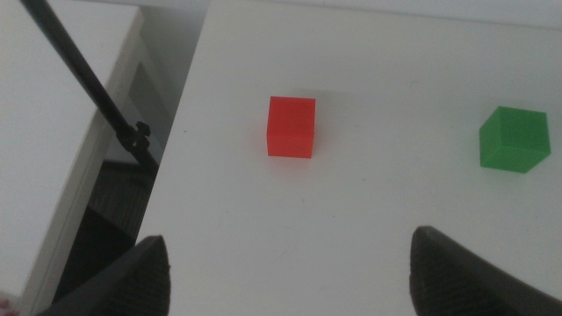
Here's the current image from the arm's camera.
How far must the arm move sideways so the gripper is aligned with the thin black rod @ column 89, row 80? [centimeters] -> Left: 20cm.
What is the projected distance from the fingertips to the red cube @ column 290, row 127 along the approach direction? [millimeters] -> 297mm.
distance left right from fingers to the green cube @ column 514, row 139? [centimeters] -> Right: 24cm.
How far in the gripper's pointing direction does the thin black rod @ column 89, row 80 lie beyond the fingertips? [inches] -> 12in.
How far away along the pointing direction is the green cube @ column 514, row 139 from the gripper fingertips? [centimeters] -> 28cm.
